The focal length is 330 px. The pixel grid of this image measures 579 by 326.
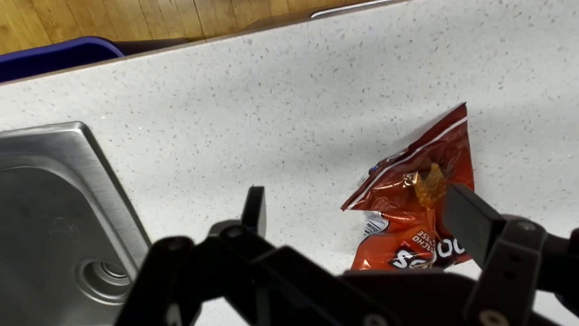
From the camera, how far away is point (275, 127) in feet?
0.972

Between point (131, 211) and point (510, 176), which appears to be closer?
point (510, 176)

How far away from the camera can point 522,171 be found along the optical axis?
301mm

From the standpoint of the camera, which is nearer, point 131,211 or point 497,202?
point 497,202

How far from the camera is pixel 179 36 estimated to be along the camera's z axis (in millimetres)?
1130

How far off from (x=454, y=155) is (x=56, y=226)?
1.951 ft

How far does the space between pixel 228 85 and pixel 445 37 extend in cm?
17.6

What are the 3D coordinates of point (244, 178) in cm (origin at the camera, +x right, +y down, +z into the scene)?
(-4.4, 1.5, 32.4)

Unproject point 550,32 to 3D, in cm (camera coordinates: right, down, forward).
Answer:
(19.6, -9.8, 24.7)

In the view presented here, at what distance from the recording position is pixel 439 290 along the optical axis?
87 millimetres

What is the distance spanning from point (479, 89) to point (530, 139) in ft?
0.225

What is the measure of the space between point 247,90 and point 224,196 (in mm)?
113

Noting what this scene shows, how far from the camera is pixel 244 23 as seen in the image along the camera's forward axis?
109.6 cm

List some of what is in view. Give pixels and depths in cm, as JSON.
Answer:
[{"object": "speckled countertop", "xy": [226, 127], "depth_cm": 30.0}, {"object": "sink", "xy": [87, 168], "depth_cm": 32.6}]

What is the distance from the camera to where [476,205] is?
0.132 m

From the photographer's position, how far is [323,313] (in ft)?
0.241

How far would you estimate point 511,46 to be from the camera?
253mm

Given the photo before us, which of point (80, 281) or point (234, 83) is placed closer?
point (234, 83)
